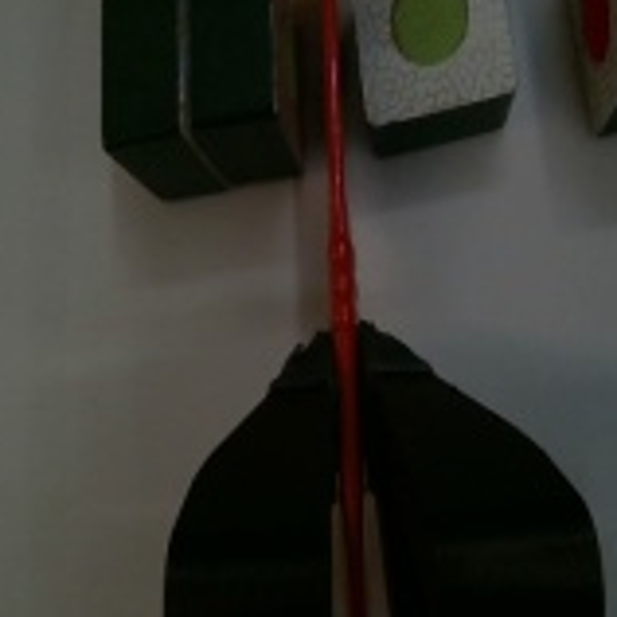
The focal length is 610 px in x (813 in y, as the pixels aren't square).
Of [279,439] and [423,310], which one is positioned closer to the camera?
[279,439]

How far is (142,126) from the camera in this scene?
5.11 inches

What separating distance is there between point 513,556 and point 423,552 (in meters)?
0.011

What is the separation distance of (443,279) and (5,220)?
0.117 m

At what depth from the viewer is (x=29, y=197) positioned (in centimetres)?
16.5

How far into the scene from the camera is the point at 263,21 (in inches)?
5.06

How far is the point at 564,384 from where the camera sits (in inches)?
5.45

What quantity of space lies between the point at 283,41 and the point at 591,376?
0.091m

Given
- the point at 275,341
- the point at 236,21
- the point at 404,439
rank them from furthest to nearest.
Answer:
the point at 275,341 → the point at 236,21 → the point at 404,439

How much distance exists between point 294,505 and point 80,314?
0.101m

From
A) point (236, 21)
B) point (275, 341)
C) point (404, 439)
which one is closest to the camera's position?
point (404, 439)

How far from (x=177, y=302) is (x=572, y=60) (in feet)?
0.352

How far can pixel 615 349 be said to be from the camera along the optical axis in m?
0.137

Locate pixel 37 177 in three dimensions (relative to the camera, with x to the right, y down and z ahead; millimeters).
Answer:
(-73, -27, 165)

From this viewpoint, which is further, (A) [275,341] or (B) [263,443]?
(A) [275,341]

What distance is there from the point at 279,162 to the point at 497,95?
0.167ft

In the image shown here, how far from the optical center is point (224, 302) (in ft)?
0.503

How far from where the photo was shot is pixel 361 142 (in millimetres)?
153

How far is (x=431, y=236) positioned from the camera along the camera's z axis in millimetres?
147

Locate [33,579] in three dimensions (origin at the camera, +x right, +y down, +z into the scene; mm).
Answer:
(-69, 51, 155)

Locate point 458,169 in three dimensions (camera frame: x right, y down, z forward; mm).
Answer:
(37, -25, 147)

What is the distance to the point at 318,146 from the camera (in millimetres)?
155

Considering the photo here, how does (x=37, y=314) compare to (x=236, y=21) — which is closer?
(x=236, y=21)
